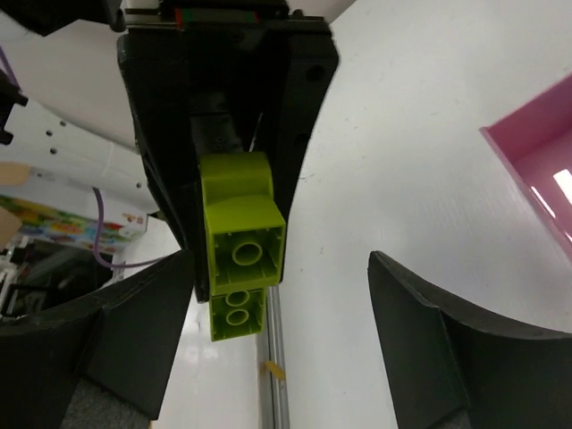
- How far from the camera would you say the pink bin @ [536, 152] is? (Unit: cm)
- 31.0 centimetres.
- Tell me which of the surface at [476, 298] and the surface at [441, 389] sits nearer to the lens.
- The surface at [441, 389].
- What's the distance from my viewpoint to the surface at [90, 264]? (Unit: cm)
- 279.8 centimetres.
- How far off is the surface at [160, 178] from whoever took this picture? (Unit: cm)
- 14.7 centimetres.
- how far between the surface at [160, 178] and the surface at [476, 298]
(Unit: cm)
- 28.8 centimetres.
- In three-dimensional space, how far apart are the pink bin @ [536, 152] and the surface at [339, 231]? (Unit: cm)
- 22.3 centimetres.
